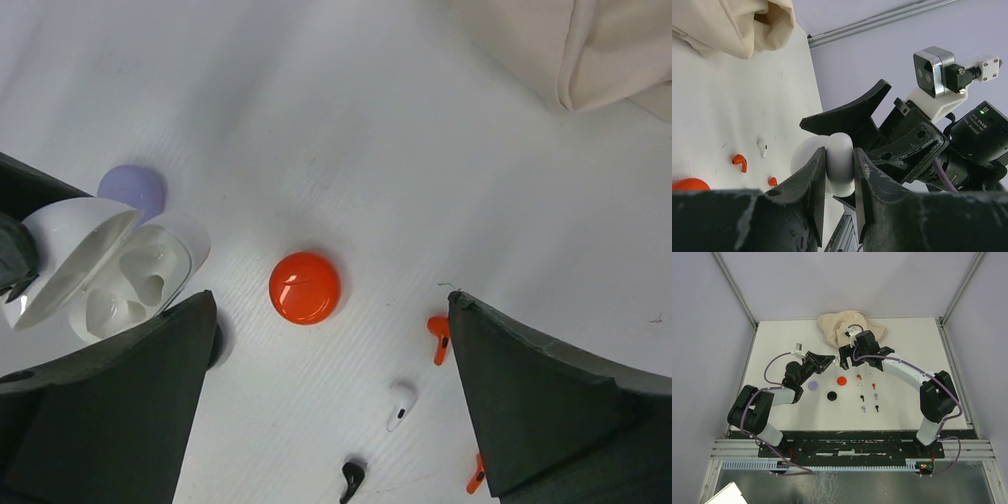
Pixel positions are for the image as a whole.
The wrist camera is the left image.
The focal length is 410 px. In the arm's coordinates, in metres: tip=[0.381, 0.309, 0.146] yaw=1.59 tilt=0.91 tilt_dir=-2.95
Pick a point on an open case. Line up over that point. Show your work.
Open case: pixel (106, 278)
Going straight down, the gripper lands at: (373, 278)
Error right in the picture ≈ -0.051 m
Error up in the picture ≈ 0.011 m
Picture right, in the arm's axes = (cos(yaw), sin(yaw)) = (cos(1.59), sin(1.59)) = (-0.019, 1.000)
Picture up, in the arm's axes = (-sin(yaw), cos(yaw)) = (-1.000, -0.019)
Move = error right · picture right + error up · picture up = -0.051 · (-0.019, 1.000) + 0.011 · (-1.000, -0.019) = (-0.010, -0.051) m
Target = tip + move = (0.381, 0.309) + (-0.010, -0.051) = (0.371, 0.258) m
Length of the move = √((-0.010)² + (-0.051)²) = 0.052 m
Lined up before moving (within 0.02 m)? 0.052 ≥ 0.02, so no
